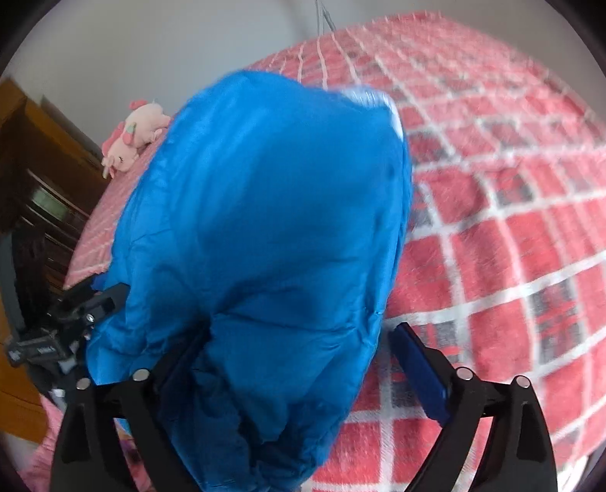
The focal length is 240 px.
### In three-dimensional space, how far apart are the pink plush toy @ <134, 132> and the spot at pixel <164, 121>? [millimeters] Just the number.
123

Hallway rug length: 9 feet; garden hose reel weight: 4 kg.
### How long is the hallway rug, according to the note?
9 feet

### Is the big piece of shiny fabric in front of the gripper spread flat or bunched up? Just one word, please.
Bunched

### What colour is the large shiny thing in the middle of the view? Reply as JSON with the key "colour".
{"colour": "blue"}

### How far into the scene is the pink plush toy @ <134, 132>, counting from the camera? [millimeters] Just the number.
607

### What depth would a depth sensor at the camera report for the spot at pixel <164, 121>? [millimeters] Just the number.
680

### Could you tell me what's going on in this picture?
A black gripper is at a large bundle of shiny blue fabric over a red and white checked cover, with a soft toy and wooden furniture in the background.

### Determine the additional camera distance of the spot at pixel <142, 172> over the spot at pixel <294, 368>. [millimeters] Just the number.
409

